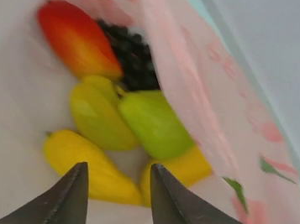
Going straight from the red fruit seen at (74,39) to the yellow banana seen at (72,149) covers 4.7 inches.
The width across the red fruit seen at (74,39) works out to 2.3 inches.
The length of the red fruit seen at (74,39) is about 4.2 inches.
The camera's distance to the yellow banana seen at (72,149) comes out to 13.5 inches.
As far as I can tell, the red fruit seen at (74,39) is 14.4 inches from the camera.
